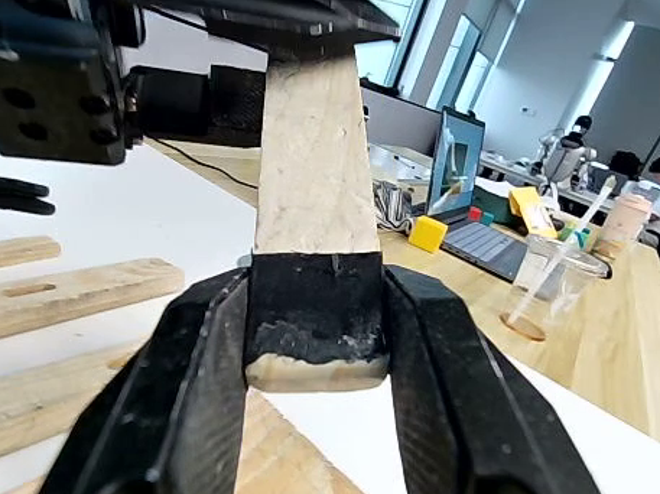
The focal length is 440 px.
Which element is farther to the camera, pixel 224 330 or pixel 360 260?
pixel 360 260

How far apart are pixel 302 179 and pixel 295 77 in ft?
0.112

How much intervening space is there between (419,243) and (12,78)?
0.711 metres

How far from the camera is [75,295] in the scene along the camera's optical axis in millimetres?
314

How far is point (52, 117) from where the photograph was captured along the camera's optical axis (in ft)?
0.393

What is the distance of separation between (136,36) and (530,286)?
1.847 feet

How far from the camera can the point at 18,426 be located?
8.47 inches

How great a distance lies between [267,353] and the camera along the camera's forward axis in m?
0.086

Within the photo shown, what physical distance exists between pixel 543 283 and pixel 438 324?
1.911ft

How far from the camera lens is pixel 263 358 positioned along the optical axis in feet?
0.281

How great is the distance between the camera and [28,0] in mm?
102

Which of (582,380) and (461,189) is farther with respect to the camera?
(461,189)

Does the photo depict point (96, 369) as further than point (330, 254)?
Yes

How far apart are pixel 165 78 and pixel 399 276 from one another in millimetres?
131

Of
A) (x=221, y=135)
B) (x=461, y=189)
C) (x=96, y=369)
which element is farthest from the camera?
(x=461, y=189)

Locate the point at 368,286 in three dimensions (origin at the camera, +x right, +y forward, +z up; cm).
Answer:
(0.8, 9.4, -0.9)

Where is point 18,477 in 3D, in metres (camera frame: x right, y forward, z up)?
(-0.146, 0.194, -0.108)

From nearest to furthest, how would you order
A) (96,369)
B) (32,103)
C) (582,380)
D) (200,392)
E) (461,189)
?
(200,392) < (32,103) < (96,369) < (582,380) < (461,189)

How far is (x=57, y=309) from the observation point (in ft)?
0.987

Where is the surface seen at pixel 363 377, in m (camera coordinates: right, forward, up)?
(0.007, 0.086, -0.026)

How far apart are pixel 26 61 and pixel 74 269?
31.2 cm

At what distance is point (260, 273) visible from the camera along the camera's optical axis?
95mm

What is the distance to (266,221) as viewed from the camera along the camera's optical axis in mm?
103
